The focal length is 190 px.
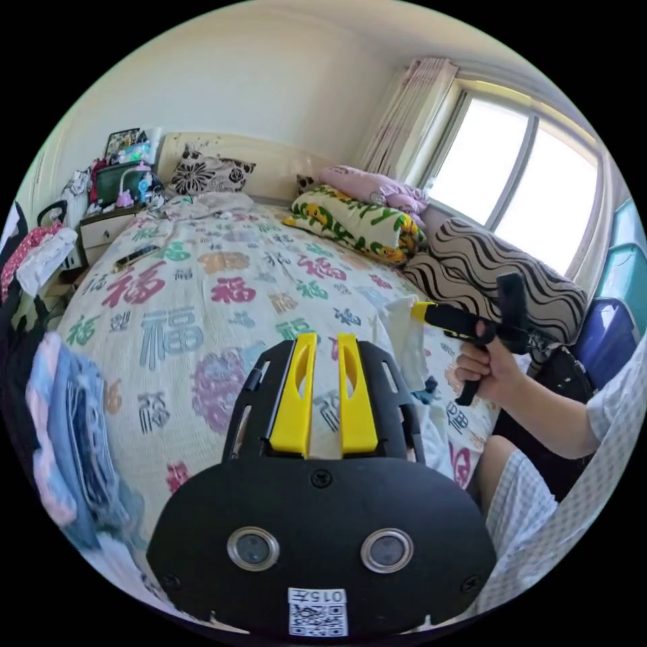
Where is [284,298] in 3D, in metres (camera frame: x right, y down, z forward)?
(-0.108, -0.081, 0.484)

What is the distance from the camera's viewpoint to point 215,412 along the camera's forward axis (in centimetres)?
23.6

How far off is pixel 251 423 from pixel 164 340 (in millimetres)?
347

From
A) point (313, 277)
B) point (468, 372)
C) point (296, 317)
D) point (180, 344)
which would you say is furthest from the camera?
point (313, 277)

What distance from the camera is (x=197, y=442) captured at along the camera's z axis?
0.196m

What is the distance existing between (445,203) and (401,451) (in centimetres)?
182.6

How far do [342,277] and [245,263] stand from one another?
34.6 cm

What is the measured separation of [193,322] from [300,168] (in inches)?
68.50

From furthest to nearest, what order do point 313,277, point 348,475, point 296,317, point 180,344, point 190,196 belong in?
point 190,196 → point 313,277 → point 296,317 → point 180,344 → point 348,475

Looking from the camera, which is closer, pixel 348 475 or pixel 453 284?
pixel 348 475

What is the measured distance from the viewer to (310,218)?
1.039 meters

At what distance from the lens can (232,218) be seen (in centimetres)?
87.6

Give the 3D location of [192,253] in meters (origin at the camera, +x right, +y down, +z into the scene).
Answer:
(-0.454, -0.262, 0.523)

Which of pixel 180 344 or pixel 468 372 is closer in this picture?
pixel 468 372

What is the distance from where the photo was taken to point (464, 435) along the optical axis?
13.45 inches

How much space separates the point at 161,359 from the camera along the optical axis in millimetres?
253

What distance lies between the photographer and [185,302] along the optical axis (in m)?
0.364

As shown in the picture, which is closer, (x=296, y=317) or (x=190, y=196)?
(x=296, y=317)

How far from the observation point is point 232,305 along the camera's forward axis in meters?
0.406

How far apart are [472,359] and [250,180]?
181.8 cm

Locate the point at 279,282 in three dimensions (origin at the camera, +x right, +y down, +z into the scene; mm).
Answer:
(-134, -137, 531)

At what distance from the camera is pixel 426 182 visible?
3.762 feet

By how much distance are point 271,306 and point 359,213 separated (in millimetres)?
841
